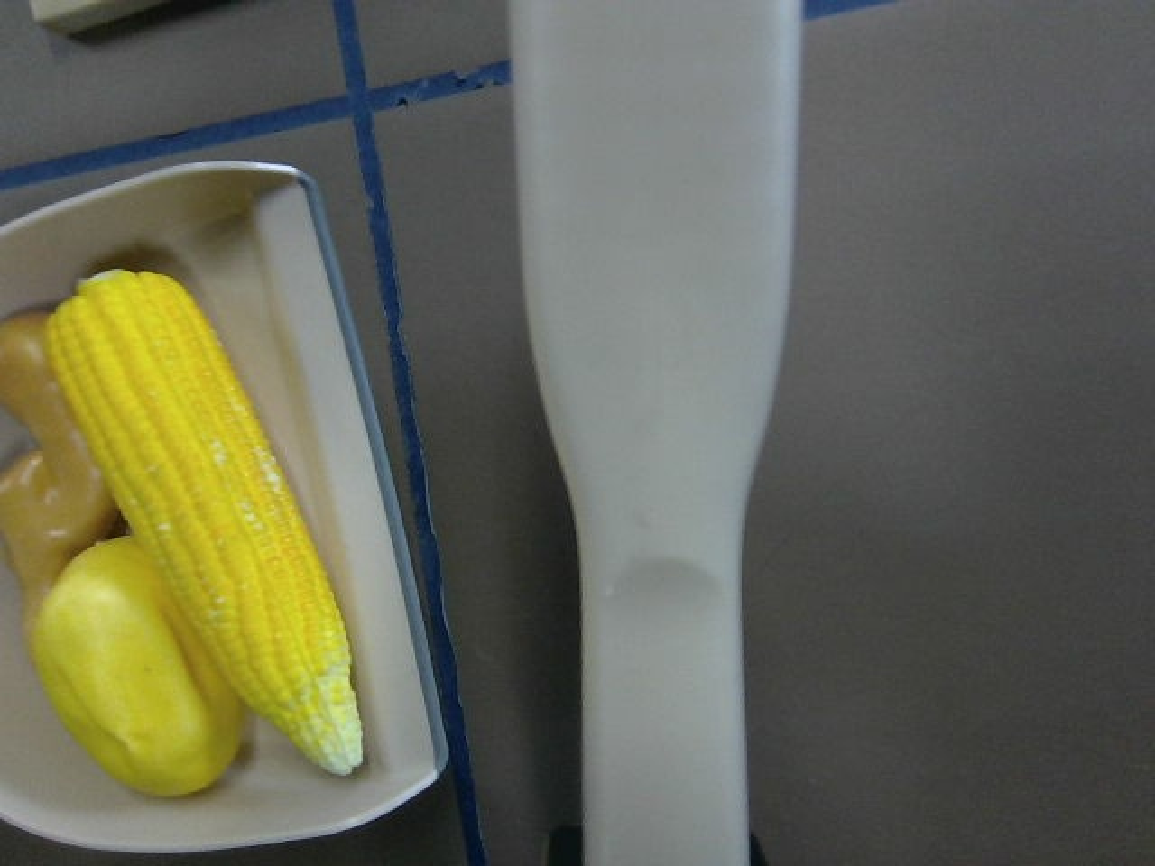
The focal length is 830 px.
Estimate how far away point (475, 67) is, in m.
0.375
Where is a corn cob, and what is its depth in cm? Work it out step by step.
Pixel: (154, 392)
Endpoints: (95, 276), (344, 773)
Span in pixels = √((344 − 95)² + (773 − 276)²) = 556 px
Actual span ≈ 20.5 cm
Distance from the camera = focal length × actual span ÷ span in pixels = 830 × 20.5 ÷ 556 = 30.6 cm
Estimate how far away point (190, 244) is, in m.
0.337
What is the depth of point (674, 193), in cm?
12.9
